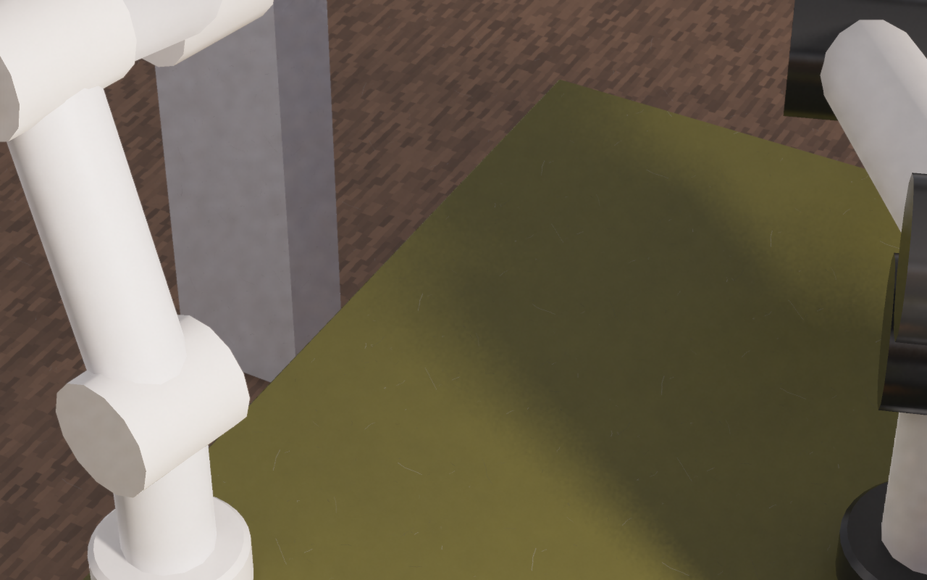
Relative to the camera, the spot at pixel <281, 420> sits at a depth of 1.50 metres.
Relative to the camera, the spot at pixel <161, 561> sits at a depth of 1.33 metres.
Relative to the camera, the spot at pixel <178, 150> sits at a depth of 2.53 metres.
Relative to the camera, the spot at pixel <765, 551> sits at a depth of 1.40 metres.
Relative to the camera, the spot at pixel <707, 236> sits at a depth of 1.65 metres.
